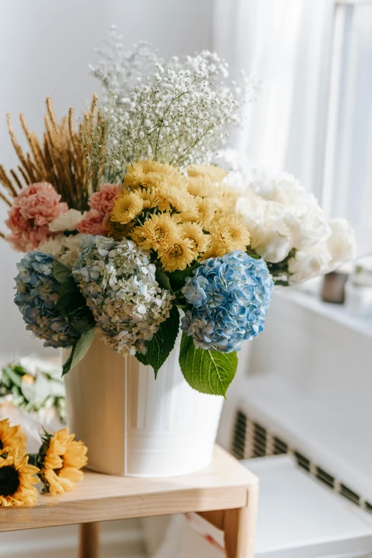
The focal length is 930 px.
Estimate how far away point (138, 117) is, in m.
1.492
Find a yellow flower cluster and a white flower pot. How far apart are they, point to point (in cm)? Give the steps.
Yellow flower cluster: pixel (178, 214), depth ≈ 138.6 cm
White flower pot: pixel (139, 415), depth ≈ 147.5 cm
Gap in the image plane ≈ 31.9 cm
Depth gap = 147.5 - 138.6 = 8.9 cm
Total distance = sqrt(gap in the image plane^2 + depth gap^2) = sqrt(31.9^2 + 8.9^2) = 33.1 cm
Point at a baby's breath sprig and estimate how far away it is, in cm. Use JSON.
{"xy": [164, 104], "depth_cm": 149.9}
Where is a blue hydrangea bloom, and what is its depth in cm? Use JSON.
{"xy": [227, 301], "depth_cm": 131.4}
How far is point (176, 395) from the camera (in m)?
1.474
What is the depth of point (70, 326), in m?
1.402
